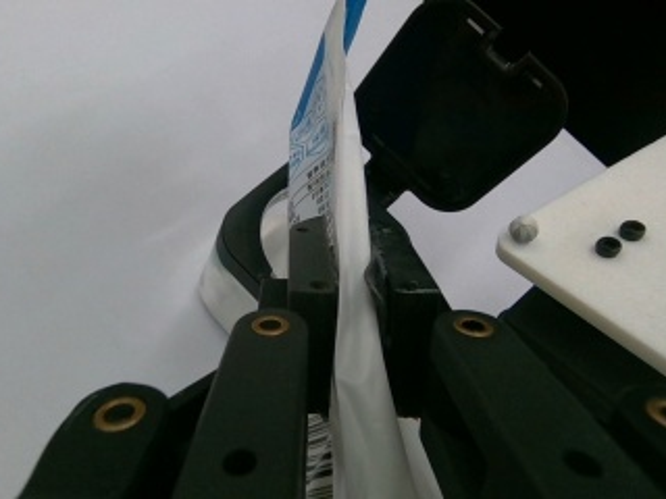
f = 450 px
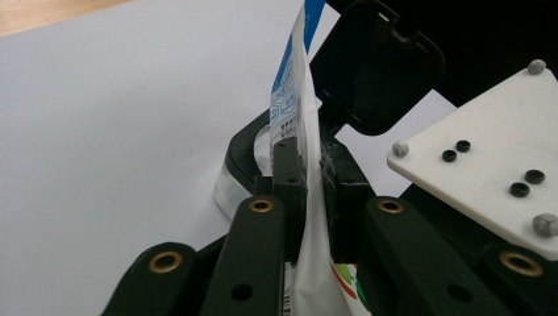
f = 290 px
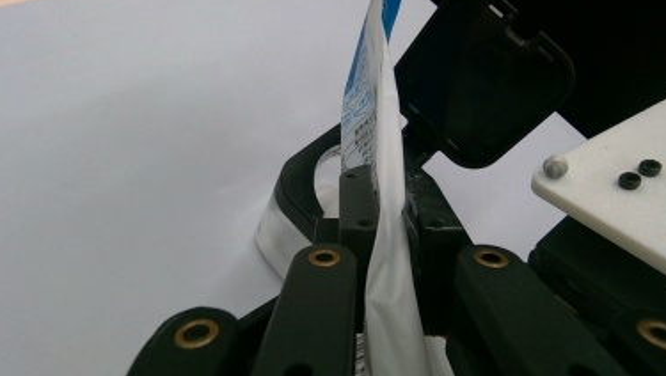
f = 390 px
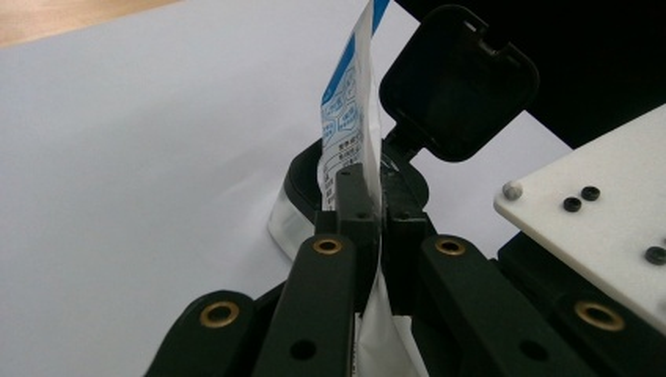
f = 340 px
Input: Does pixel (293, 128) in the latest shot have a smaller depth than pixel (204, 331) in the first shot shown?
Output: no
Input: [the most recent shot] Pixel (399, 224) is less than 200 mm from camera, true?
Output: yes
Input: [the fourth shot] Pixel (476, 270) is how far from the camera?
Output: approximately 66 mm
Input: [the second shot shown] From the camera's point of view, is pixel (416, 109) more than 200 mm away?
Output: yes
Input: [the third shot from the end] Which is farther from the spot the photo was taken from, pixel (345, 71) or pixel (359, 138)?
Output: pixel (359, 138)
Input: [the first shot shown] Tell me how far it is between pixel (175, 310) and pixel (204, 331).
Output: approximately 19 mm
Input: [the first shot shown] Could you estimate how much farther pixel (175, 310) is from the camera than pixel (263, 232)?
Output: approximately 52 mm
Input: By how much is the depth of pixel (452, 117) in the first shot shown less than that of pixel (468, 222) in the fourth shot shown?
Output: 130 mm
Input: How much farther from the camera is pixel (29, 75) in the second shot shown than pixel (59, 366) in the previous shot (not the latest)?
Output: 62 mm
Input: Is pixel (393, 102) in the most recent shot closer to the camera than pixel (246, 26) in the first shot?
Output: yes
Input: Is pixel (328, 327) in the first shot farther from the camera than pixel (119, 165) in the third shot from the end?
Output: no
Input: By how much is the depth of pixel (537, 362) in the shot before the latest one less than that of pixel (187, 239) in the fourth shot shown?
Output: 183 mm
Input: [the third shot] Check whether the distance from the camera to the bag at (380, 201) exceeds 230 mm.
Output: no
